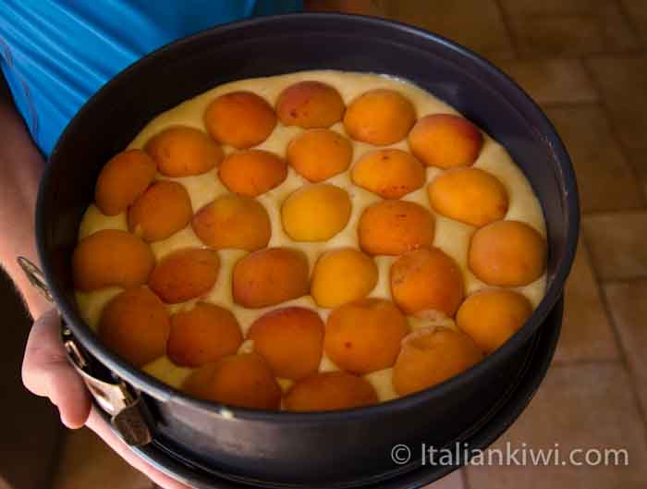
How far is the metal clasp at 101,389 located from the apricot half at 236,383? Answer in m. Answer: Approx. 0.060m
Actual length of the apricot half at 236,383, please. Answer in m. Answer: Approx. 0.042m
How long is the metal clasp at 101,389 please? Answer in m. Answer: Approx. 0.101m
